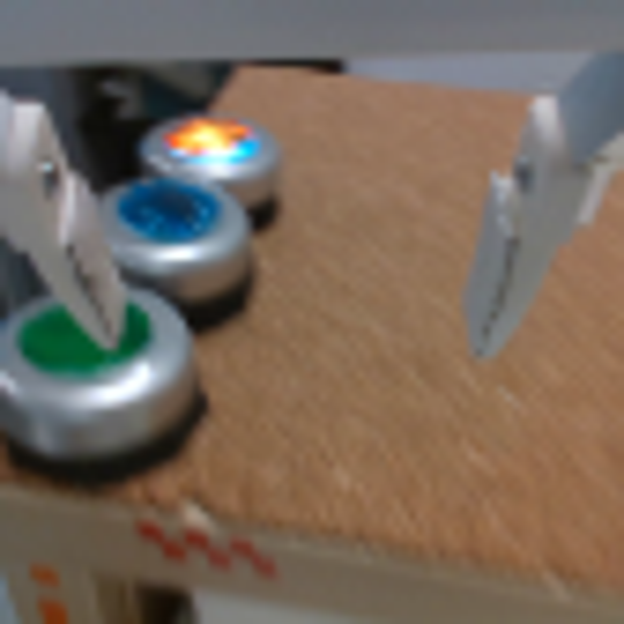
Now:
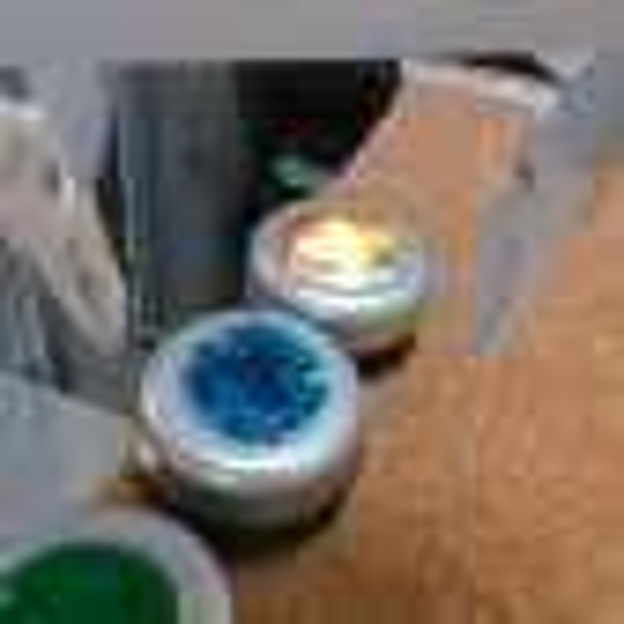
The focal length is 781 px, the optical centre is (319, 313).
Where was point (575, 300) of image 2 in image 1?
[401, 180]
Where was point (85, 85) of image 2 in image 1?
out of view
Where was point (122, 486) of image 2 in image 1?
hidden
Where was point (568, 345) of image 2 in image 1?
[399, 205]
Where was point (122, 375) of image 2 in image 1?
hidden
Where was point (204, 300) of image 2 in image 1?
hidden
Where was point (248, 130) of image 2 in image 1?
hidden
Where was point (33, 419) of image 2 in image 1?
out of view
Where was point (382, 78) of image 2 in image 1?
hidden
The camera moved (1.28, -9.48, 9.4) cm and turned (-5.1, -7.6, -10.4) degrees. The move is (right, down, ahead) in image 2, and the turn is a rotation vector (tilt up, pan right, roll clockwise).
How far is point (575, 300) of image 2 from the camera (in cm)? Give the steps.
Match in image 1: (401, 180)
Lens distortion: small
Corrected for the turn = (401, 180) rotated by (5.1, 7.6, 10.4) degrees = (540, 131)
Shift in y = 131 - 300 = -169 px
Pixels from centre = 131 - 313 = -182 px
Depth = (focal length · move down - pixels from centre · move ahead) / shift = (781 · (-9.48) - (-182) · 9.4) / (-169) = (-7403.88 - (-1710.8)) / (-169) = -5693.08 / (-169) = 33.7 cm
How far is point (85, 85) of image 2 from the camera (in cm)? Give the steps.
Match in image 1: out of view, so can't triangulate
Depth ≈ 218.1 cm
